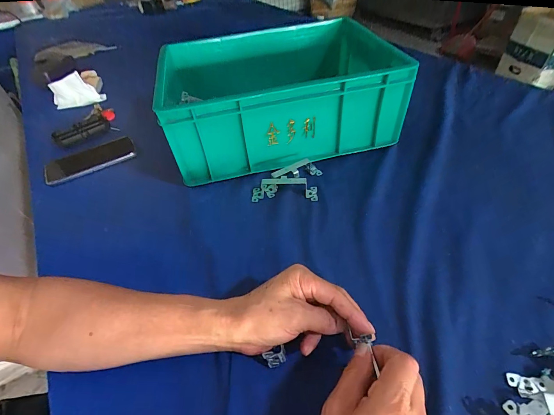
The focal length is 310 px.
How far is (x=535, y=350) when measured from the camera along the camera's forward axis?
0.30 metres

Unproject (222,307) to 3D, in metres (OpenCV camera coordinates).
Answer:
(-0.053, 0.097, 0.297)

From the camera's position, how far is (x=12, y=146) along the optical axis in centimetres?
123.9

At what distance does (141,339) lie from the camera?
302mm

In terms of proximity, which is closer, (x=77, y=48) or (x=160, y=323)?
(x=160, y=323)

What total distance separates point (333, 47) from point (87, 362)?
71.4 centimetres

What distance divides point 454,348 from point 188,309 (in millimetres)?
273

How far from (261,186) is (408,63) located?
0.926ft

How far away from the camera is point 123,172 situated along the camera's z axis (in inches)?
22.56

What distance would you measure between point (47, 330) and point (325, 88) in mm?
437

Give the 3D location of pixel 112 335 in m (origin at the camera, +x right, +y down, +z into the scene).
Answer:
(-0.162, 0.126, 0.301)

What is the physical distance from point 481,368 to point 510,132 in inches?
17.32

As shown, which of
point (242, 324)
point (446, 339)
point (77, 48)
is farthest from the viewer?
point (77, 48)

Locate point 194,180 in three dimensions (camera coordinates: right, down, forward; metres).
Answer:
(-0.141, -0.046, 0.524)

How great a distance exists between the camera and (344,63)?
0.76 meters

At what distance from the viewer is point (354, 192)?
0.49 meters

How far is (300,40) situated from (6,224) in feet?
3.68

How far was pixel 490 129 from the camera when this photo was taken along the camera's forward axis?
559 millimetres

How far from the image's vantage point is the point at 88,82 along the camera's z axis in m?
0.82

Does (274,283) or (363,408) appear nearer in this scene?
(363,408)

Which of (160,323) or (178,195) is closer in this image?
(160,323)

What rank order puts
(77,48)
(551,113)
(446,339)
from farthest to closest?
1. (77,48)
2. (551,113)
3. (446,339)

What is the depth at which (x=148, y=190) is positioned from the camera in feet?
1.80
